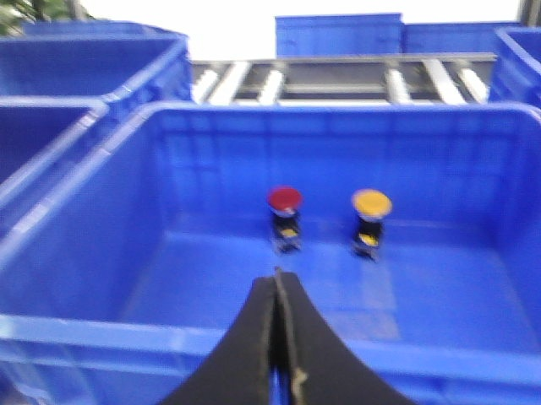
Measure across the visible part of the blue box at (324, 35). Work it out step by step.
Actual size: about 41.4 cm
Endpoints: (277, 37), (401, 33)
Size in the image = sqrt((401 - 277)^2 + (37 - 33)^2) = 124 px
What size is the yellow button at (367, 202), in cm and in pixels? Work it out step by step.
Actual size: about 4.1 cm
Endpoints: (352, 201), (392, 205)
Size in the image = sqrt((392 - 352)^2 + (205 - 201)^2) = 40 px
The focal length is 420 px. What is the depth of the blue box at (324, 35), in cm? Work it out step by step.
Distance = focal length * actual size / size in the image = 420 * 41.4 / 124 = 140.2 cm
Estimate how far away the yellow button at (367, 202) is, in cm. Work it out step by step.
Distance = focal length * actual size / size in the image = 420 * 4.1 / 40 = 43.0 cm
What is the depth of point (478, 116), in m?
0.437
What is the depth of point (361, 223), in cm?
45.7
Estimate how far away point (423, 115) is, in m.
0.443
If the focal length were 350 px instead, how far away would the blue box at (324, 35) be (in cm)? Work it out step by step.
Distance = focal length * actual size / size in the image = 350 * 41.4 / 124 = 116.9 cm
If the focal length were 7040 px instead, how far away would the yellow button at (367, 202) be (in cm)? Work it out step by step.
Distance = focal length * actual size / size in the image = 7040 * 4.1 / 40 = 721.6 cm
